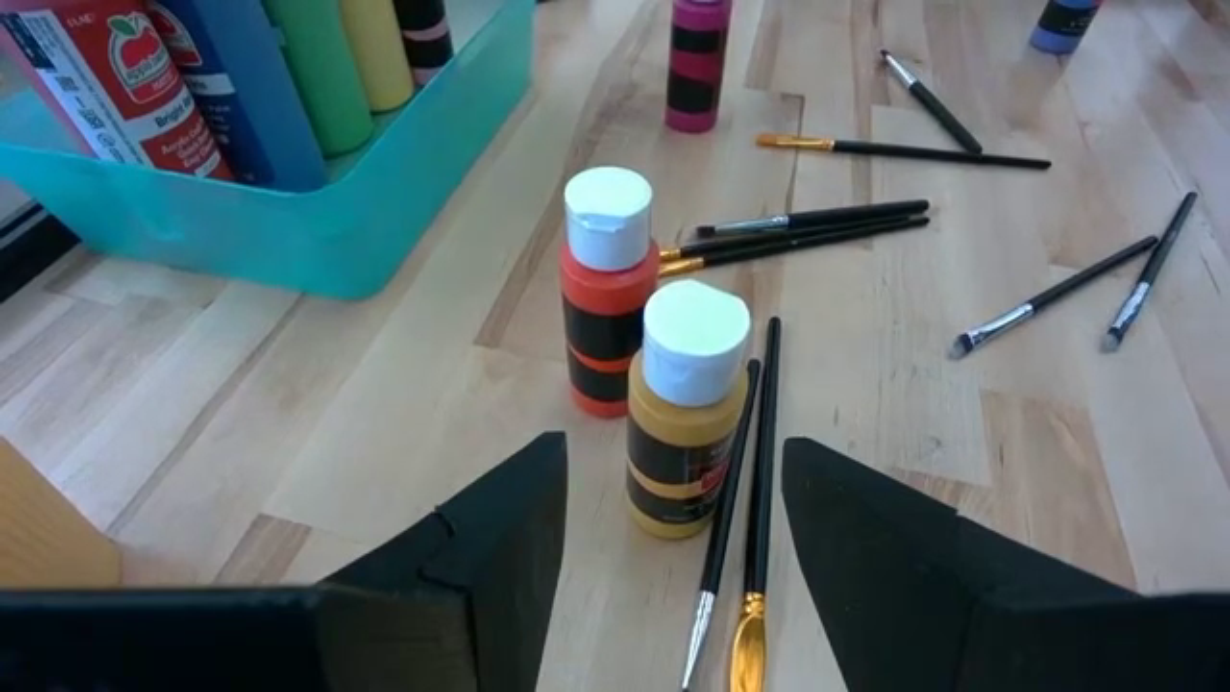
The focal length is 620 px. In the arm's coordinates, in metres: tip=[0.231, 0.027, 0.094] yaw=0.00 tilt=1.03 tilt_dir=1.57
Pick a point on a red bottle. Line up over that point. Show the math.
Red bottle: pixel (100, 70)
Going straight down, the gripper lands at: (656, 643)
Offset right in the picture ≈ -0.216 m
Offset up in the picture ≈ 0.187 m
Picture right, in the arm's axes = (cos(yaw), sin(yaw)) = (cos(0.00), sin(0.00)) = (1.000, 0.000)
Picture up, in the arm's axes = (-sin(yaw), cos(yaw)) = (0.000, 1.000)
Move = offset right × picture right + offset up × picture up = -0.216 × (1.000, 0.000) + 0.187 × (0.000, 1.000) = (-0.216, 0.187) m
Target = tip + move = (0.231, 0.027) + (-0.216, 0.187) = (0.015, 0.214) m
Distance to move = √((-0.216)² + 0.187²) = 0.286 m
Lined up before moving (within 0.02 m)? 0.286 ≥ 0.02, so no
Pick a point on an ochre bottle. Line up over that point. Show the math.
Ochre bottle: pixel (685, 375)
Going straight down, the gripper lands at: (656, 643)
Offset right in the picture ≈ 0.007 m
Offset up in the picture ≈ 0.042 m
Picture right, in the arm's axes = (cos(yaw), sin(yaw)) = (cos(0.00), sin(0.00)) = (1.000, 0.000)
Picture up, in the arm's axes = (-sin(yaw), cos(yaw)) = (0.000, 1.000)
Move = offset right × picture right + offset up × picture up = 0.007 × (1.000, 0.000) + 0.042 × (0.000, 1.000) = (0.007, 0.042) m
Target = tip + move = (0.231, 0.027) + (0.007, 0.042) = (0.238, 0.069) m
Distance to move = √(0.007² + 0.042²) = 0.043 m
Lined up before moving (within 0.02 m)? 0.043 ≥ 0.02, so no
